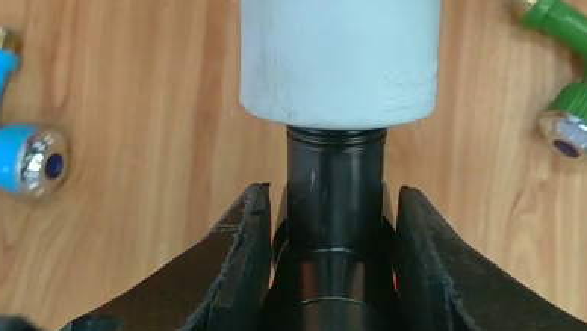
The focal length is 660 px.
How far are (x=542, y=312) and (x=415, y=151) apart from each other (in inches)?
11.14

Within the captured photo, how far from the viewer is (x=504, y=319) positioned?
0.261ft

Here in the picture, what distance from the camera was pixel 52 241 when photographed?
38.7cm

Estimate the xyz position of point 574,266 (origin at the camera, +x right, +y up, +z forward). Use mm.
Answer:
(151, -54, 343)

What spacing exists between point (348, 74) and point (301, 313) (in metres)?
0.04

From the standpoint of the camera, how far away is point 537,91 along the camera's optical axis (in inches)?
13.99

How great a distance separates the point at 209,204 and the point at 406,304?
26.8 centimetres

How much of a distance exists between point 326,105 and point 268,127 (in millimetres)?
272

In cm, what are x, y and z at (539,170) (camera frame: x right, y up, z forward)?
(13.5, -0.3, 35.1)

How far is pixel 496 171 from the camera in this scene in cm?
35.4

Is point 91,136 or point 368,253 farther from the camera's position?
point 91,136

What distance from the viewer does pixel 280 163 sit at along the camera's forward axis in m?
0.37

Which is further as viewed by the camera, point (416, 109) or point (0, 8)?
point (0, 8)

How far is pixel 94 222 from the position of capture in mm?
385

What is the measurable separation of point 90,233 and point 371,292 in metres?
0.30

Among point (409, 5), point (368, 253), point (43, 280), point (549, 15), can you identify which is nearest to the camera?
point (409, 5)

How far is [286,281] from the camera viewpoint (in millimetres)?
116

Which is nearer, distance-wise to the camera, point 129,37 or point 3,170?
point 3,170

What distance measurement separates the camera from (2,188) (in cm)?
36.8

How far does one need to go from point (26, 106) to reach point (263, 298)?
0.32 meters

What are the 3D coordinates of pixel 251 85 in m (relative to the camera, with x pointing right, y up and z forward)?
(-0.007, 0.014, 0.111)

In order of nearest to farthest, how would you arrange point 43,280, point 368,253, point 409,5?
point 409,5 → point 368,253 → point 43,280

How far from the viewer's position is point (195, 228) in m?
0.38
